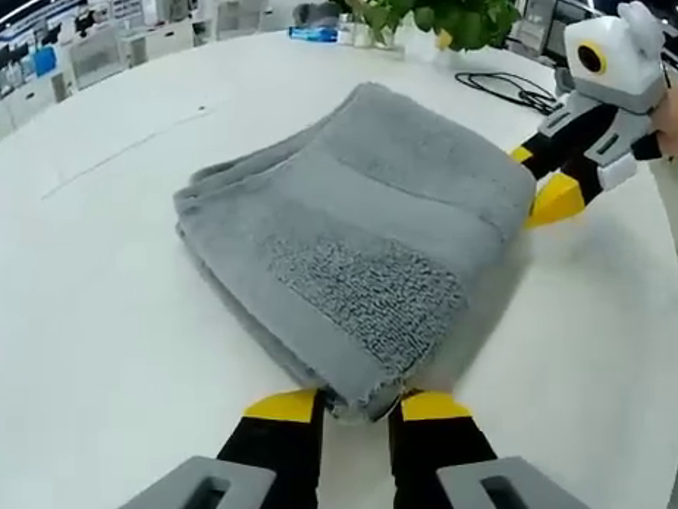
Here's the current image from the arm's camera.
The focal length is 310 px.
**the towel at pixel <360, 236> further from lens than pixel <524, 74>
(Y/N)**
N.

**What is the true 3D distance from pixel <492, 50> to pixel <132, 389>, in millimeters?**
1571 mm.

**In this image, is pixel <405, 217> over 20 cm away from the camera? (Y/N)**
N.

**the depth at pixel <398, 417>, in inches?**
3 in.

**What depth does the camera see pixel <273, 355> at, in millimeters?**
143 mm.

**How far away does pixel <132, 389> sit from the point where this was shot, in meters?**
0.12 m.

